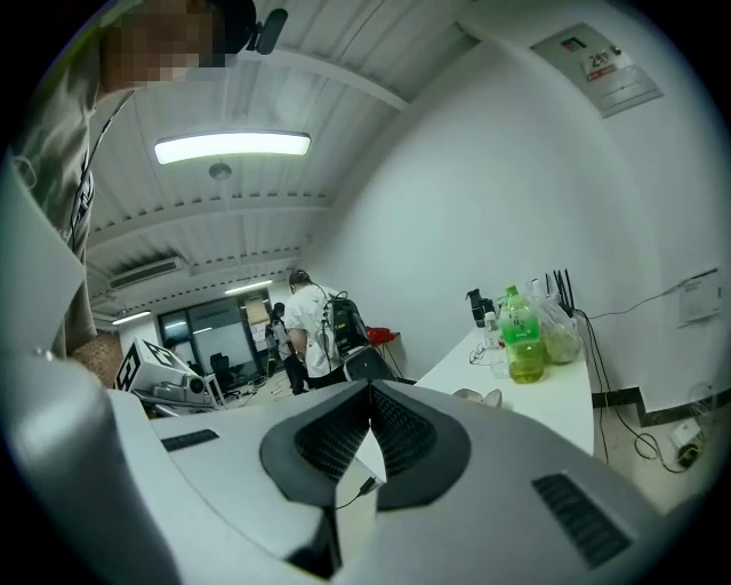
camera range to the spot at (x=394, y=210): 1.51 metres.
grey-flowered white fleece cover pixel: No grey-flowered white fleece cover in this image.
the ribbed white ceiling at (x=299, y=179) camera distance: 1.85 metres.
